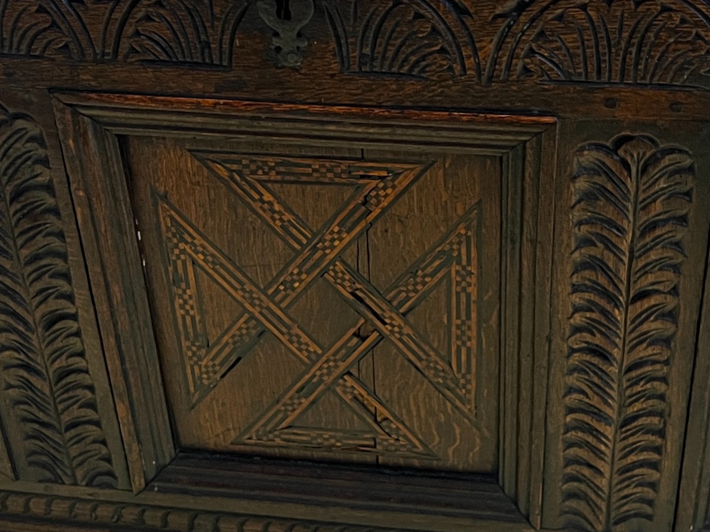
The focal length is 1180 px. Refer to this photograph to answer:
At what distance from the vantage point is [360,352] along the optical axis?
122 cm

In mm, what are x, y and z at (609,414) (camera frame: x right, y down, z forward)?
(259, 150, 1200)

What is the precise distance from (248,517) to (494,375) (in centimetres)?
36

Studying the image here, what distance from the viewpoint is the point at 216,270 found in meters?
1.19

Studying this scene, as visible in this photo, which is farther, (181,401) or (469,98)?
(181,401)

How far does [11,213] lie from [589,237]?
566mm

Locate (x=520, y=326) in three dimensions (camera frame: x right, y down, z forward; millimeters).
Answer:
(162, 59, 1158)

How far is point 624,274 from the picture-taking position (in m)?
1.10

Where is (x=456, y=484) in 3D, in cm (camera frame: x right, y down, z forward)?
(11, 24, 130)

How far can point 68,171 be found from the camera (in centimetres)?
114

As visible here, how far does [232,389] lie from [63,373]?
0.19 m

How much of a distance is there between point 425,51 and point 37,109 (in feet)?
1.23

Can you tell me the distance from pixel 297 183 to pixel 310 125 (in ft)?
0.23

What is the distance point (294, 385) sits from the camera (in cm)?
126

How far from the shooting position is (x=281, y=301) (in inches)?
47.1

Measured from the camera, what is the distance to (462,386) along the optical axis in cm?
122

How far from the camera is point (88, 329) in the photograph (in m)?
1.26

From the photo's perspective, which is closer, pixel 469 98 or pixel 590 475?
pixel 469 98

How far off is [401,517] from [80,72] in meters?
0.60

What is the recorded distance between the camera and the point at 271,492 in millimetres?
1339
